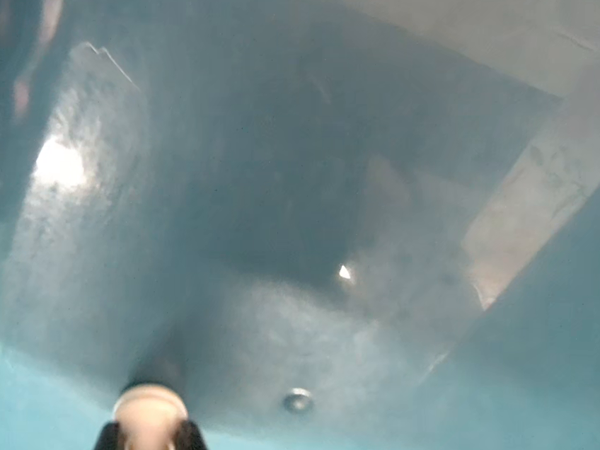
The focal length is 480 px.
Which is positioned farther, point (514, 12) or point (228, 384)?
point (228, 384)

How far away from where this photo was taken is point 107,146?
0.227 feet

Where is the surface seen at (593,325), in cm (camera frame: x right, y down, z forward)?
(4.5, 1.5, 9.9)

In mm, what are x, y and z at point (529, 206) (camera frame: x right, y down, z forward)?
(32, -3, 86)

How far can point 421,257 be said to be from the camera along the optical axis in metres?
0.09

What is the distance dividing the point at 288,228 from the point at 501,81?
35 mm

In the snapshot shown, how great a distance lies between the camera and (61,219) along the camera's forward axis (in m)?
0.07

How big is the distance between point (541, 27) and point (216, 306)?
0.06 metres

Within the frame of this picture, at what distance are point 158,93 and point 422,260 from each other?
5.0 cm

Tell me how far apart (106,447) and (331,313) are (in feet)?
0.15

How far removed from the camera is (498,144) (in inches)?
3.13

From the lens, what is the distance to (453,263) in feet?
0.29

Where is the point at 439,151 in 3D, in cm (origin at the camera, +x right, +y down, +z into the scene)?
(1.9, -1.0, 7.9)

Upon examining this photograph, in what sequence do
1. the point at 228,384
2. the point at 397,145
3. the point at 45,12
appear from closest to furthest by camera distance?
the point at 45,12 → the point at 397,145 → the point at 228,384

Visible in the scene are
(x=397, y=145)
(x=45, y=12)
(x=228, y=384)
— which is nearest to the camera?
(x=45, y=12)

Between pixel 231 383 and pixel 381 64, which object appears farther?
pixel 231 383

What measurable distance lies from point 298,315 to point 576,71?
2.04 inches

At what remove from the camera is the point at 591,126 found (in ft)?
0.26

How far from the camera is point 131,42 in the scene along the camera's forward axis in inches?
2.45

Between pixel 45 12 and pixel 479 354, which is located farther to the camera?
pixel 479 354

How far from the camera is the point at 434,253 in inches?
3.46

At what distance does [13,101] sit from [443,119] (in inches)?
2.50

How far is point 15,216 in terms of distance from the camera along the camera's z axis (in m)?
0.07
